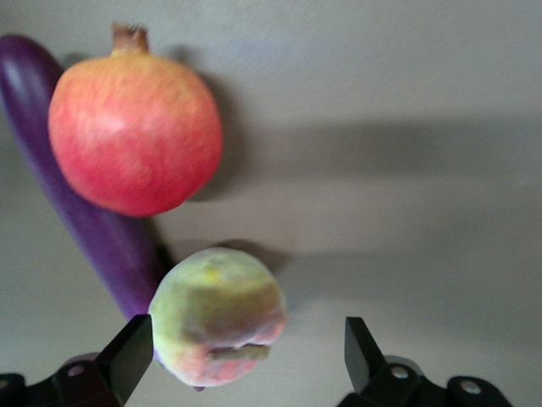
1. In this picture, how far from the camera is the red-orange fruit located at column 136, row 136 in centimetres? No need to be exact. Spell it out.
Thirteen centimetres.
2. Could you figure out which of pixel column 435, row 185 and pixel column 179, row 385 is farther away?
Pixel column 179, row 385.
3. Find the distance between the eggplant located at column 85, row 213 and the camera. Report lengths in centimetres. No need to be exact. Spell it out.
Nineteen centimetres.
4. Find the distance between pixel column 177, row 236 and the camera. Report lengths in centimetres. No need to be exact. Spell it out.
Twenty-two centimetres.
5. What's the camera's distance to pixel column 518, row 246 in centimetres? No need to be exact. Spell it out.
Nineteen centimetres.
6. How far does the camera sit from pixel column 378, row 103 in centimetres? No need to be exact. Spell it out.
Eighteen centimetres.
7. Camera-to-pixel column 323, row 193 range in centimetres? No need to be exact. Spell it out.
Twenty centimetres.
